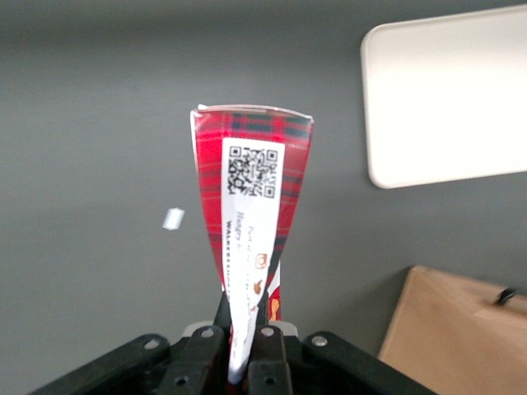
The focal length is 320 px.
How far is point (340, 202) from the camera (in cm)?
56.7
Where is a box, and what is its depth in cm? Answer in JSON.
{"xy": [251, 214], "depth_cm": 10.3}
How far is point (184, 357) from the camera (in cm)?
9.8
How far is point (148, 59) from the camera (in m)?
0.517
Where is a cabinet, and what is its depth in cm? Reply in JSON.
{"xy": [449, 330], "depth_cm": 42.9}
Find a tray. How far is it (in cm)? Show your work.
Position in the image: (445, 99)
Edges: (438, 17), (459, 180)
Span in pixels = sqrt((459 - 438)**2 + (180 - 17)**2) = 164 px
Actual span ~ 27.1 cm
Distance from the camera = focal length * actual span / span in pixels = 320 * 27.1 / 164 = 52.9 cm
